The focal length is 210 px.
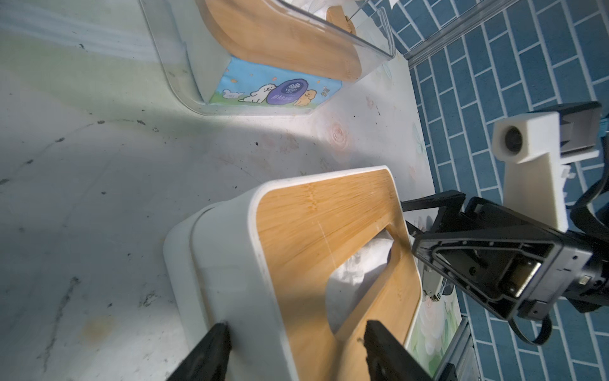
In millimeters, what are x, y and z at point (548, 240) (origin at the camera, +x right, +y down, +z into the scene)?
(163, 22, 138)

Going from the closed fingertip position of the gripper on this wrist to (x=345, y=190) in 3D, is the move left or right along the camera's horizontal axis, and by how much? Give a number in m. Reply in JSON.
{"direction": "right", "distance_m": 0.031}

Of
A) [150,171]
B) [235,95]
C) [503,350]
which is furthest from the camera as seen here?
[503,350]

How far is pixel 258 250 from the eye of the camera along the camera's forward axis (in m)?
0.077

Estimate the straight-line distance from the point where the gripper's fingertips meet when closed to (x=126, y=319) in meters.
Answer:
0.106

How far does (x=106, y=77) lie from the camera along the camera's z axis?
0.458ft

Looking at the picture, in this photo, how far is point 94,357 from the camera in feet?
0.376

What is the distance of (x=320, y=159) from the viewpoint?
27.4 cm

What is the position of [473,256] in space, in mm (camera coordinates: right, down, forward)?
(144, 40, 175)

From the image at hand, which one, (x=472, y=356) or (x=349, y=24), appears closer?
(x=349, y=24)

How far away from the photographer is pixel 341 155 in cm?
31.1

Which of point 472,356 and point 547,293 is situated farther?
point 472,356

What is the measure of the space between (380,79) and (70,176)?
0.526m

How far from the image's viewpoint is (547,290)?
0.137m

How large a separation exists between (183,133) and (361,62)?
0.528 ft

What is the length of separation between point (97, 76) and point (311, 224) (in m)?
0.162

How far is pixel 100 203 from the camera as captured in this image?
0.418ft

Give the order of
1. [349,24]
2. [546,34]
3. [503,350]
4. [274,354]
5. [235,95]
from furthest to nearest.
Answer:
[503,350]
[546,34]
[349,24]
[235,95]
[274,354]

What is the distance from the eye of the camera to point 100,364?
115 mm

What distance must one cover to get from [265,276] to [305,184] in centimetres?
4.9

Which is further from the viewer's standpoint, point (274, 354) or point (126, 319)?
point (126, 319)

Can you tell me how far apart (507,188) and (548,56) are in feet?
1.896

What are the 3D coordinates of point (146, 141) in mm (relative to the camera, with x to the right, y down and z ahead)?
(-105, -41, 148)

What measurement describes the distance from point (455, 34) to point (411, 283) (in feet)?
2.380

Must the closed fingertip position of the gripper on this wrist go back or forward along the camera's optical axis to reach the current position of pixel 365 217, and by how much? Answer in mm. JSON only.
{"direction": "forward", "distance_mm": 57}

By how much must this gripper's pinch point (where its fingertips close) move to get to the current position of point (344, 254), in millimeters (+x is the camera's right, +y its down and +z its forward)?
(27, -23, 29)

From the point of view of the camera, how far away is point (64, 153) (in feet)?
0.397
